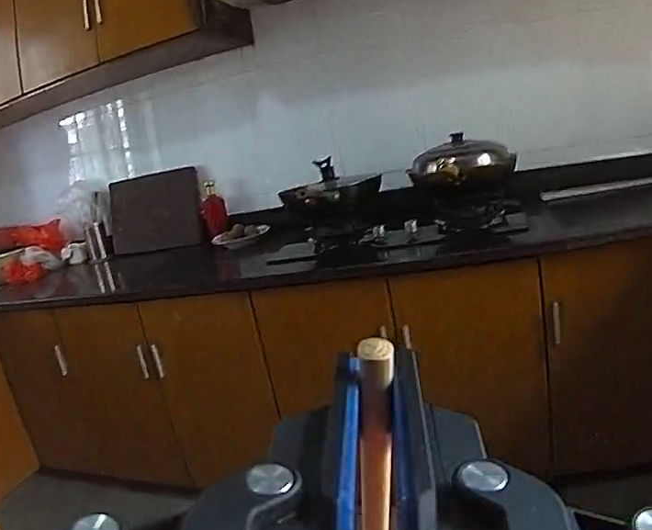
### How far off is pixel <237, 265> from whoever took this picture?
63.6 inches

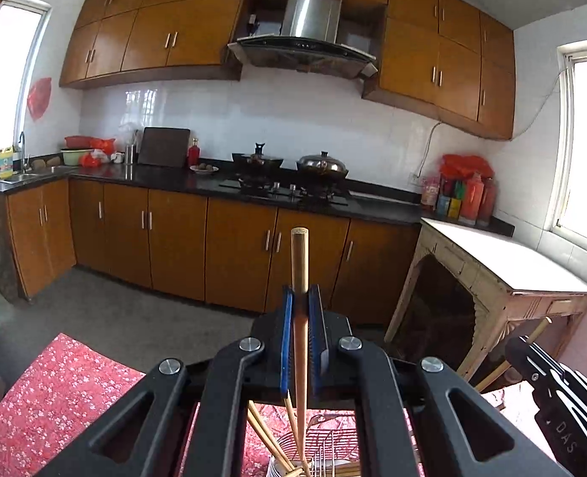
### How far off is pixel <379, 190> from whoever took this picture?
70.0 inches

